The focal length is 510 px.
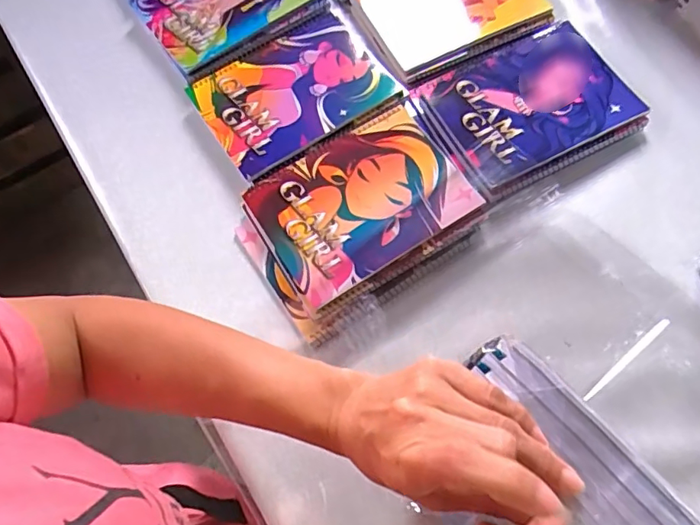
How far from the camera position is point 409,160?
0.522 meters

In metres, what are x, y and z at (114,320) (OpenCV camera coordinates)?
(-0.148, 0.037, 0.328)

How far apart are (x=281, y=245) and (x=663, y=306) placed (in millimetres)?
370

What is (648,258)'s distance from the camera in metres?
0.486

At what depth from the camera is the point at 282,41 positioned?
594mm

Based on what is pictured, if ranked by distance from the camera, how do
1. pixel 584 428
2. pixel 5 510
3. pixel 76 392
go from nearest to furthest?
pixel 5 510 → pixel 584 428 → pixel 76 392

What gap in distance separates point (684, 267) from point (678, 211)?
6.0 centimetres

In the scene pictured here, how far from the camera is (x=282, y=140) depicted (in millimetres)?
545

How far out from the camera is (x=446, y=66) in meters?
0.571

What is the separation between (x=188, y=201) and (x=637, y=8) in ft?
1.885

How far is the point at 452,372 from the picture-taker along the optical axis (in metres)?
0.257

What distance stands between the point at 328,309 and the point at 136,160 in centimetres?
28.4

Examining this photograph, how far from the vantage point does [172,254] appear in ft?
1.747

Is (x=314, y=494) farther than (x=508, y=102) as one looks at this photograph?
No

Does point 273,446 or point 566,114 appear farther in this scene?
point 566,114

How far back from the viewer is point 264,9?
615 millimetres

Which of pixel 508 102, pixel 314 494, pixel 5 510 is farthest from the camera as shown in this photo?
pixel 508 102

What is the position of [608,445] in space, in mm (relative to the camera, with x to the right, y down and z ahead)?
(131, 93, 254)

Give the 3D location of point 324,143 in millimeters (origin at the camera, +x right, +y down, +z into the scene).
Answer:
(-27, -124, 536)

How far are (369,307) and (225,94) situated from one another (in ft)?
0.943

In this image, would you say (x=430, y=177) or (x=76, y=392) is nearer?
(x=76, y=392)

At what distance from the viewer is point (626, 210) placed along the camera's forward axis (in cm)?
49.9
